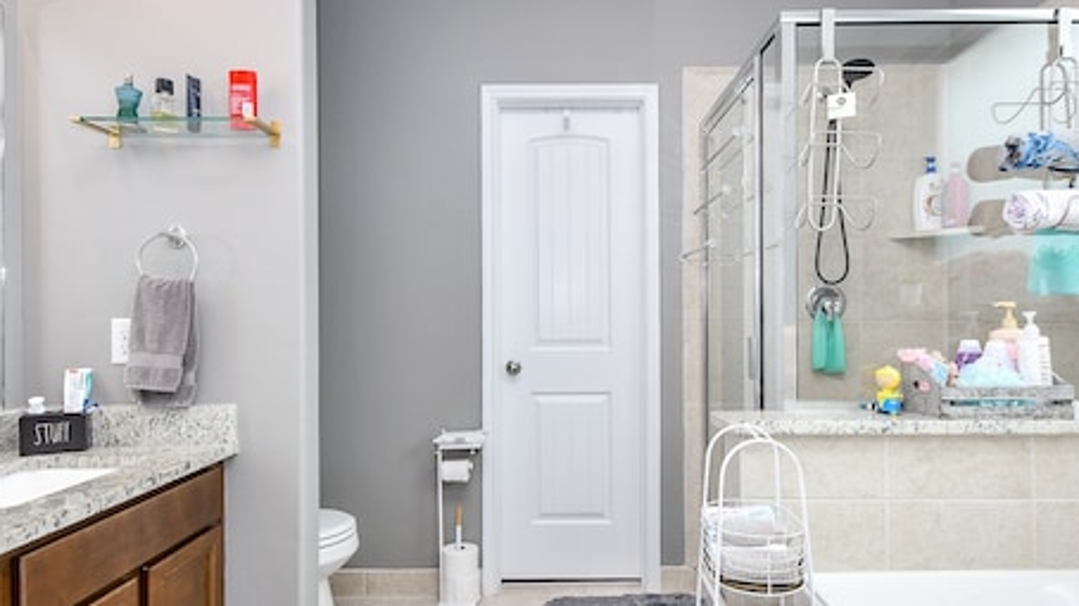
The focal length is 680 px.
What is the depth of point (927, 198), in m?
2.14
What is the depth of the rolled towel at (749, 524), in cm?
157.9
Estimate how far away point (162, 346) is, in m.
1.81
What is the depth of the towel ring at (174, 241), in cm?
189.4
